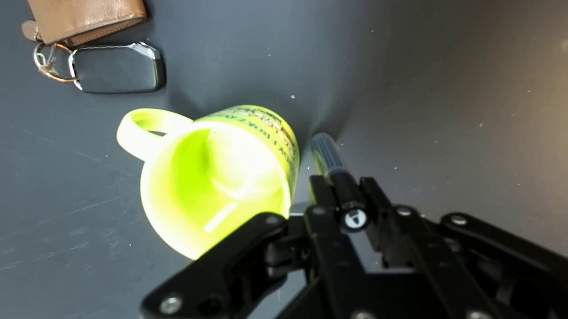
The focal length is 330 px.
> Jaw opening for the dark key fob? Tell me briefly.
About 3.6 centimetres.
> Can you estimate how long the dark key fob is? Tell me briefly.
7.4 centimetres end to end.
